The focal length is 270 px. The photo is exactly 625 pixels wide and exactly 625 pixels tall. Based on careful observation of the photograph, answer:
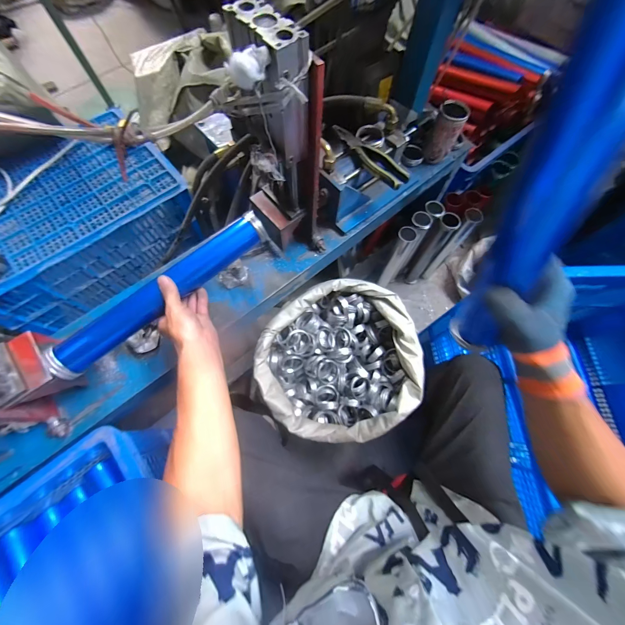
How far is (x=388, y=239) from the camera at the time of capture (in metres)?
1.018

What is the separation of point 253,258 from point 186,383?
0.974 feet

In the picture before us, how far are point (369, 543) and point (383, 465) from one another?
463mm

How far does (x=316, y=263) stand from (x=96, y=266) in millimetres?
651

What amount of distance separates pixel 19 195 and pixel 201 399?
2.879 feet

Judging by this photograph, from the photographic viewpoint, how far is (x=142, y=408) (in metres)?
0.793

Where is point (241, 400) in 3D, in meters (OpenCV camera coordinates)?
(-0.229, 0.284, 0.858)

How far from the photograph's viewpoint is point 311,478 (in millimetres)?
832

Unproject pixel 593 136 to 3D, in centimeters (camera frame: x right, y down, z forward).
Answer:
(17.8, -11.2, 16.9)

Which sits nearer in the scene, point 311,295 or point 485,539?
point 485,539

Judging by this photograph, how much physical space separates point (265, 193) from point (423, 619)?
1.891 ft

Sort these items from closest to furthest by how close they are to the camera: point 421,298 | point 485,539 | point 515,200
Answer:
point 515,200, point 485,539, point 421,298

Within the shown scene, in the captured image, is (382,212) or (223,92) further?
(382,212)

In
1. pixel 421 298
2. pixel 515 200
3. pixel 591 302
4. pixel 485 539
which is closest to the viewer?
pixel 515 200

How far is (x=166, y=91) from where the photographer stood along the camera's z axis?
40.90 inches

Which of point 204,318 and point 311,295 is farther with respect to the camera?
point 311,295

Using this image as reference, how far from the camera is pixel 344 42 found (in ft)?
1.867

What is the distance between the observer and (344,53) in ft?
1.910

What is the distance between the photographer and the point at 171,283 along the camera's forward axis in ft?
1.299

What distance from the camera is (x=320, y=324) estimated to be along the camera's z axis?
26.23 inches

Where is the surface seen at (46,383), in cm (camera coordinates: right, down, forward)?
(-37.4, 9.9, 37.4)

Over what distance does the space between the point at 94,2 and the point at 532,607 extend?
306.2 centimetres

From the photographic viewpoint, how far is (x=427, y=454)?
0.516 meters
